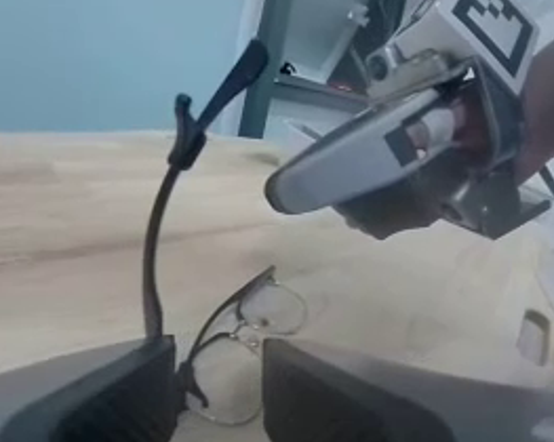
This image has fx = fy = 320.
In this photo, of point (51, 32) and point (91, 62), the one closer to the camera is point (51, 32).
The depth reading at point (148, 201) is 338 mm.
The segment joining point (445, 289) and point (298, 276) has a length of 172 mm.
